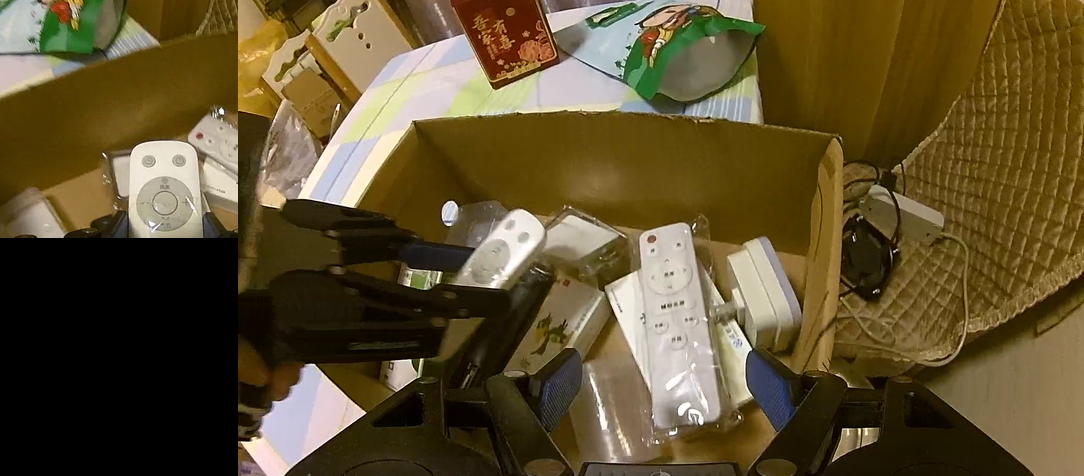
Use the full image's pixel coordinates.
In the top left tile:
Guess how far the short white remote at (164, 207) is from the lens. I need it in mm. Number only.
141
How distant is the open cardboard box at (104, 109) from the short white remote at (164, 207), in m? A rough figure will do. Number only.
0.10
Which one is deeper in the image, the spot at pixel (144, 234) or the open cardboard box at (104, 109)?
open cardboard box at (104, 109)
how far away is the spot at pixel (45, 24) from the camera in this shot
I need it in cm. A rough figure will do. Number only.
37
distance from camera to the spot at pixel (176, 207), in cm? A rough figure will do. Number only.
14
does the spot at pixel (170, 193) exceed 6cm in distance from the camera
yes
